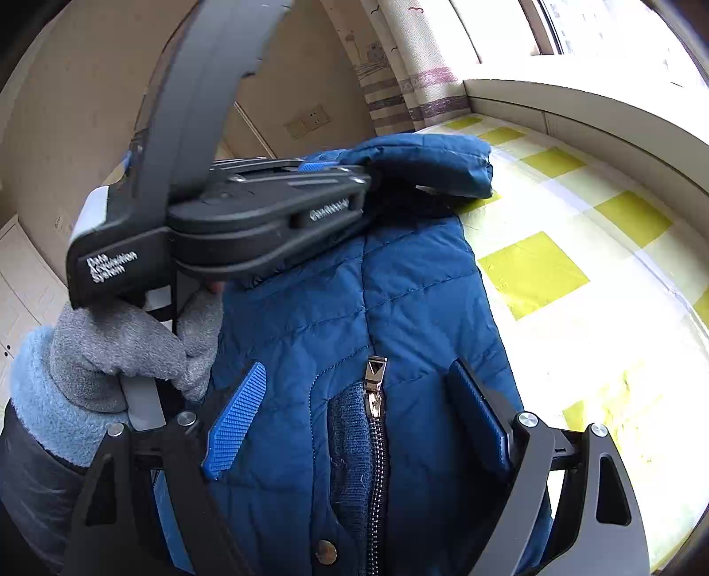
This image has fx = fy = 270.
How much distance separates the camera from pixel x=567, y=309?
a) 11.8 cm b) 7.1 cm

a)

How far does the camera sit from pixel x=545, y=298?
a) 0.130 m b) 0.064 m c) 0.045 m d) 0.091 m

a)

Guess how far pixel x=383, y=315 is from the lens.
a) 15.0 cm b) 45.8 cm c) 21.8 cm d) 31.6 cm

a)

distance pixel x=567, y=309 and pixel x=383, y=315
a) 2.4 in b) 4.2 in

b)

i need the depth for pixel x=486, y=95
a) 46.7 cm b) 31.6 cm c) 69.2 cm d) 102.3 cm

b)

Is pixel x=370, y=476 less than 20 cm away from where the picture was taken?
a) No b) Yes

b)

